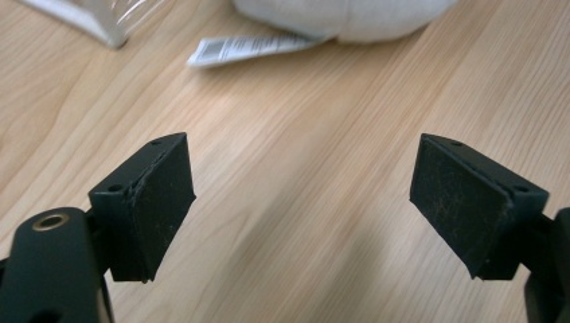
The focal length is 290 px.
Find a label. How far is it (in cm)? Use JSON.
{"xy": [221, 50], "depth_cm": 16.5}
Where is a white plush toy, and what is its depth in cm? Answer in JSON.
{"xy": [348, 20], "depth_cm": 15.0}
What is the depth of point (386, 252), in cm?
12.2
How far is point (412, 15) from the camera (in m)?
0.152
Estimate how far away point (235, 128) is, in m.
0.149
